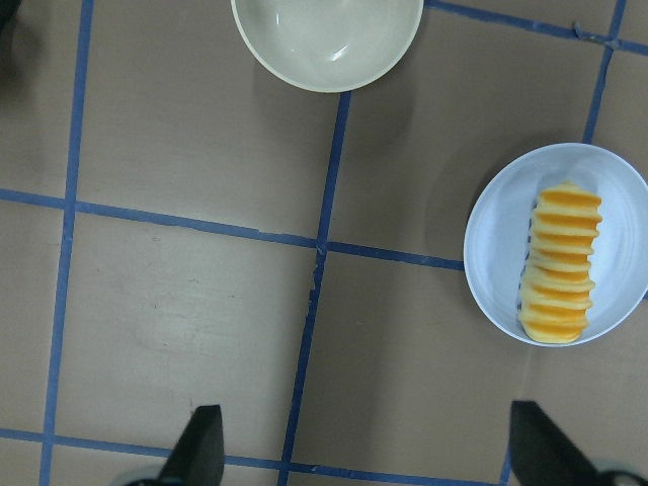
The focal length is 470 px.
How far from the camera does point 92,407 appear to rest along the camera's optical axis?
1.550 ft

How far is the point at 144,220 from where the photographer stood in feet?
1.471

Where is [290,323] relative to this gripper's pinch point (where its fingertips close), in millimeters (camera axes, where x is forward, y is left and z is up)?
(314, 49, -22)

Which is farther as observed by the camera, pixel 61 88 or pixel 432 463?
pixel 432 463

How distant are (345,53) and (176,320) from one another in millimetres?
303

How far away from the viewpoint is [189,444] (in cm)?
12.1

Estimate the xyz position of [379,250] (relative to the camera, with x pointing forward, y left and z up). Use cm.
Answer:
(47.0, -5.3, -0.6)

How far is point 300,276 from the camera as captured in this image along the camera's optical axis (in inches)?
18.43

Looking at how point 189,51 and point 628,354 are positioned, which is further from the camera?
point 628,354

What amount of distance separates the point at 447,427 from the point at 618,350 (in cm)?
20.4

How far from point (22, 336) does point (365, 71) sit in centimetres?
41.0

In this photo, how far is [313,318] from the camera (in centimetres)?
47.6

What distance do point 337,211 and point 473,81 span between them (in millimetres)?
180

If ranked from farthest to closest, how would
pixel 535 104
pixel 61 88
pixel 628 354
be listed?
1. pixel 628 354
2. pixel 535 104
3. pixel 61 88

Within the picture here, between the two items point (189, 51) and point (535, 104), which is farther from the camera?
point (535, 104)

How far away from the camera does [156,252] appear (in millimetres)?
454

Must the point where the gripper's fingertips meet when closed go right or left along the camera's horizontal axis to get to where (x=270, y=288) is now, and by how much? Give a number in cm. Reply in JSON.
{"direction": "left", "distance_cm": 6.8}

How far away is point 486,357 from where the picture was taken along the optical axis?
49.7 cm

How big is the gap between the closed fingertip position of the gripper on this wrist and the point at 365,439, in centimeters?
37.2

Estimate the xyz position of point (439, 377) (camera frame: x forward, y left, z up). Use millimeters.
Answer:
(496, -119, -140)

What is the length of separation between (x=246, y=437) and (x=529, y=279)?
0.329 m

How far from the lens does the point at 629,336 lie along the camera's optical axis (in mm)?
506

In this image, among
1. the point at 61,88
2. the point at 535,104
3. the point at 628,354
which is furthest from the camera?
the point at 628,354

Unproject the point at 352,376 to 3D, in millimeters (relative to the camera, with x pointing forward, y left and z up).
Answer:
(488, -27, -136)

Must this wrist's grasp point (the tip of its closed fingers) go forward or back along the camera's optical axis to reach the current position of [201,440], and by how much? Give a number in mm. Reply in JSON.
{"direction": "back", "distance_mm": 36}

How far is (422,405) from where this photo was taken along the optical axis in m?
0.499

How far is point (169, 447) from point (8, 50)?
40.8 cm
